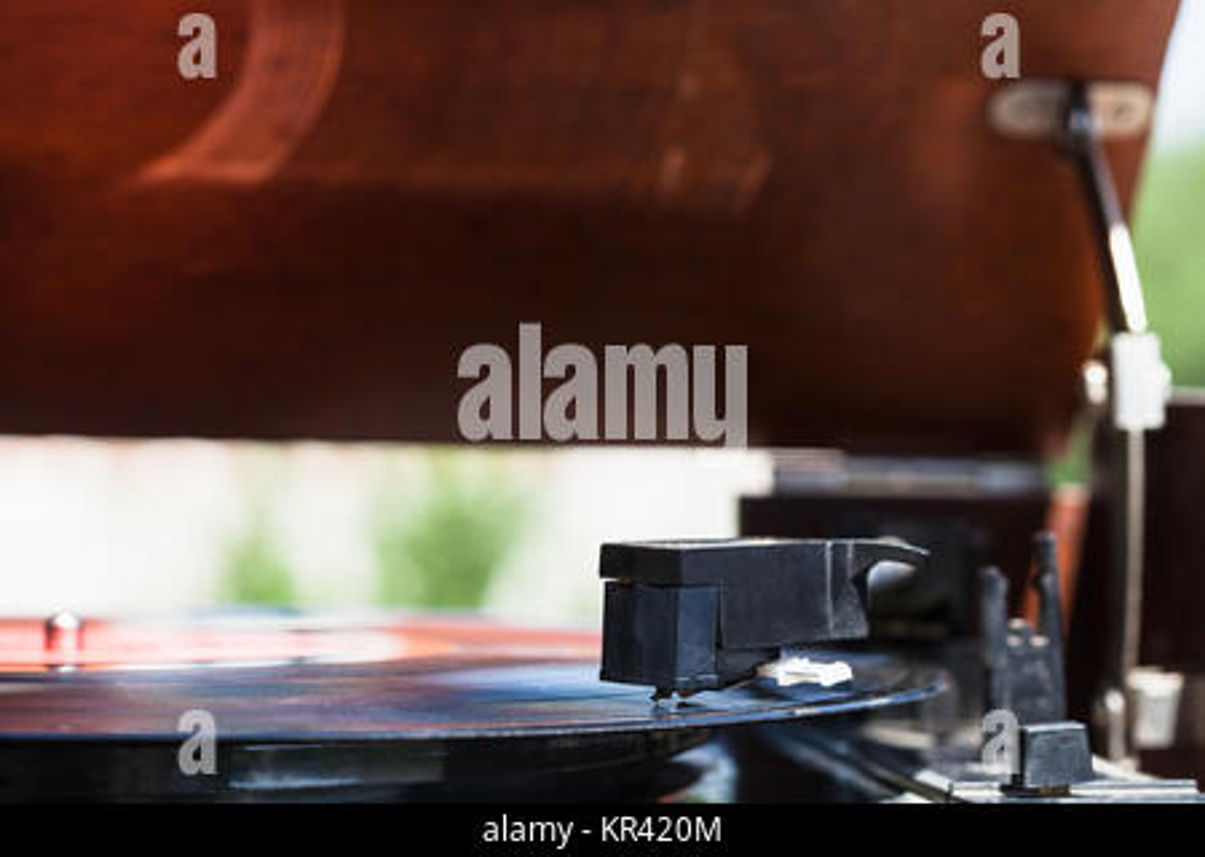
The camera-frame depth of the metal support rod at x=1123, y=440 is 0.555m.
